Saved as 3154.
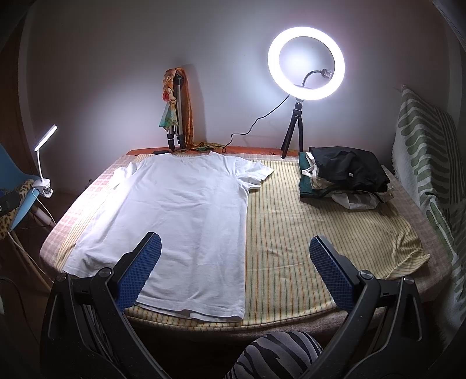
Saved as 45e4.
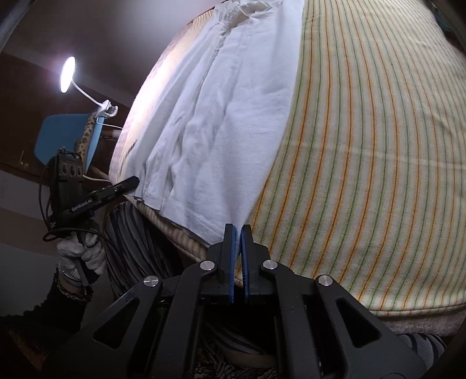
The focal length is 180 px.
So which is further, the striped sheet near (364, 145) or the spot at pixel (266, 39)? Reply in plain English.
The spot at pixel (266, 39) is the more distant one.
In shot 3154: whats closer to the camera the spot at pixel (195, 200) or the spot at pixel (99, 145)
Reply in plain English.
The spot at pixel (195, 200) is nearer the lens.
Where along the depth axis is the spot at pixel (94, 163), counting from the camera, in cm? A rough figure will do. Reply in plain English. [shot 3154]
I'd estimate 81 centimetres.
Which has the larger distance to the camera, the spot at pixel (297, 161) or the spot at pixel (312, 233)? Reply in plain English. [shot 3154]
The spot at pixel (297, 161) is further.
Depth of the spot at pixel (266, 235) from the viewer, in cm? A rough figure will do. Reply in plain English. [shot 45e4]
The depth is 11 centimetres.
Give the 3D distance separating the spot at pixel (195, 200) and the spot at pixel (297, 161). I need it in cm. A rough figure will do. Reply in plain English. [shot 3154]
Approximately 40 centimetres.
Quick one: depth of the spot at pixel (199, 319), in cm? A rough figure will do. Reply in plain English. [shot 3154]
I'd say 20 centimetres.
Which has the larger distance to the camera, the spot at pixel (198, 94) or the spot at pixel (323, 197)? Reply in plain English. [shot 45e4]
The spot at pixel (198, 94) lies farther out.
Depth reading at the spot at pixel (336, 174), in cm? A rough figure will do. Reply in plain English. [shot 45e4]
Maybe 10 centimetres.
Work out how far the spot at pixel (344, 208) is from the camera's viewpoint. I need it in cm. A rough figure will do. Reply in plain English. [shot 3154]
It's roughly 41 centimetres from the lens.
